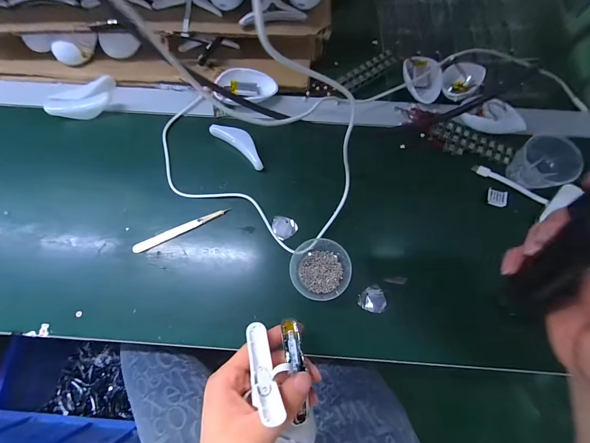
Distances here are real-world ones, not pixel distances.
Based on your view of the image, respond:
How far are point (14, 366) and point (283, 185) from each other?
0.834 metres

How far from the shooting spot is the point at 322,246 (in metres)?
0.342

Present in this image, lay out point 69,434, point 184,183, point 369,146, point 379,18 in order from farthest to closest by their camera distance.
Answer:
1. point 69,434
2. point 379,18
3. point 369,146
4. point 184,183

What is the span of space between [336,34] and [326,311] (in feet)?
2.477

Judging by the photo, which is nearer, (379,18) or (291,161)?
(291,161)

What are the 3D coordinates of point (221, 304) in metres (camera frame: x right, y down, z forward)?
(-0.089, 0.100, 0.347)

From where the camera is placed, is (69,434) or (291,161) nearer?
(291,161)

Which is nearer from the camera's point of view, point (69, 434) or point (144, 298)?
point (144, 298)

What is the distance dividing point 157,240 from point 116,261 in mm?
57

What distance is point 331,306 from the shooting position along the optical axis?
13.00 inches

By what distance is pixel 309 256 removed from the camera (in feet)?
1.114

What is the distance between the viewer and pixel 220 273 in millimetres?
356

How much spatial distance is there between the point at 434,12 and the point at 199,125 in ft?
1.414

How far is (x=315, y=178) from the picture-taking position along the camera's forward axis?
380 mm

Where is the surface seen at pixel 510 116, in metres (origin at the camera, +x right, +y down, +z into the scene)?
(0.280, -0.136, 0.376)

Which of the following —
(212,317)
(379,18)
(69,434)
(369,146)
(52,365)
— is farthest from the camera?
(52,365)

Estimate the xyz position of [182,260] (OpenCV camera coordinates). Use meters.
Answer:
(-0.140, 0.049, 0.358)

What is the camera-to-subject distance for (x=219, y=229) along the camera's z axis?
0.367 metres

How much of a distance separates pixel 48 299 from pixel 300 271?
0.303 m

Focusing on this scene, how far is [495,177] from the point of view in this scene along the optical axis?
1.228 ft

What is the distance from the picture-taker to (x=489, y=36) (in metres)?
0.456

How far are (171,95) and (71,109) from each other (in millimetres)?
128

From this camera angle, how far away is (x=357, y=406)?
0.437 metres
